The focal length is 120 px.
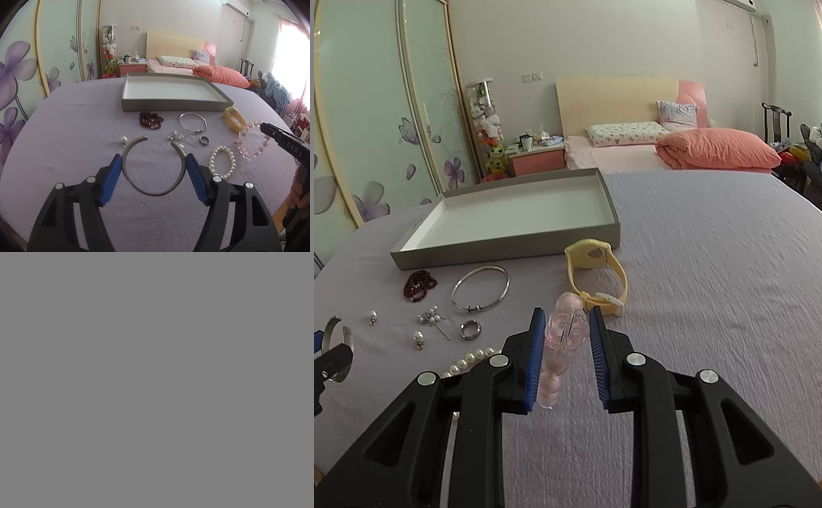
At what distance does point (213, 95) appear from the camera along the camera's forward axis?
0.40 m

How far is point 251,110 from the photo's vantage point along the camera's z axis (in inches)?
14.45

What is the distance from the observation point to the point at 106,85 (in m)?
0.39

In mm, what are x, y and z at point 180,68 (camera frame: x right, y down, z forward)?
(412, -922, 1714)

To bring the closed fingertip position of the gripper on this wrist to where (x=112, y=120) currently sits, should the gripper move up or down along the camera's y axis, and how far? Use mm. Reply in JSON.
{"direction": "up", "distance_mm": 47}

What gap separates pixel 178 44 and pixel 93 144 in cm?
234.7

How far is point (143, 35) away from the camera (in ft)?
5.55

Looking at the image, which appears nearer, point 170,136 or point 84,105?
point 170,136

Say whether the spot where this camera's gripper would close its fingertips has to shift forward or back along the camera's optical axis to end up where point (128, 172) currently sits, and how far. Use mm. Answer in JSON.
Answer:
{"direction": "forward", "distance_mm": 38}

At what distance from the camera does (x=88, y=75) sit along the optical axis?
140.7cm

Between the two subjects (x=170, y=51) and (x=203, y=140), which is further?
(x=170, y=51)

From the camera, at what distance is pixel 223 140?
0.23 m

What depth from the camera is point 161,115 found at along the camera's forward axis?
0.914 feet

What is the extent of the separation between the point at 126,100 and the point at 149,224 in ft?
0.78

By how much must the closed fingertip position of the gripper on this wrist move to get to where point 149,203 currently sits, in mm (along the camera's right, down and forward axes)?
(-6, 68, 6)

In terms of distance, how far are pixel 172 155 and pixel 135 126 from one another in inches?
3.82

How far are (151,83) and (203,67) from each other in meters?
1.28

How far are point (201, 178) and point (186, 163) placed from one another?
0.04 metres

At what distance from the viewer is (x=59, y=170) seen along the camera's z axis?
14.8cm

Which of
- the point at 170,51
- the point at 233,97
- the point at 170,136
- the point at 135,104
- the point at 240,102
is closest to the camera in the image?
the point at 170,136

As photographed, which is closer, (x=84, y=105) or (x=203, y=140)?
(x=203, y=140)

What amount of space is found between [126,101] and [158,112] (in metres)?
0.08

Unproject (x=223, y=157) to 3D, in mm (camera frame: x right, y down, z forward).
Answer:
(134, 60, 198)

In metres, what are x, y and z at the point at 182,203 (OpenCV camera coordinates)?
(0.039, 0.107, 0.137)

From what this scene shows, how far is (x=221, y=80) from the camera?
1160 mm

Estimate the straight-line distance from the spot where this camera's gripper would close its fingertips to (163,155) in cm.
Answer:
7.0

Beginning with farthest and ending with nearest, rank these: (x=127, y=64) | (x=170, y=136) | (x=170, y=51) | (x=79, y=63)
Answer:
1. (x=170, y=51)
2. (x=127, y=64)
3. (x=79, y=63)
4. (x=170, y=136)
